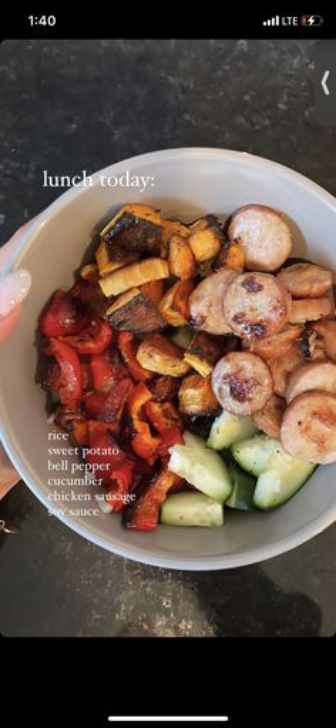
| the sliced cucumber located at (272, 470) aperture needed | 2.2 cm |
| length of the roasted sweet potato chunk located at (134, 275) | 2.9 cm |
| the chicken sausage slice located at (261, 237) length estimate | 3.0 cm |
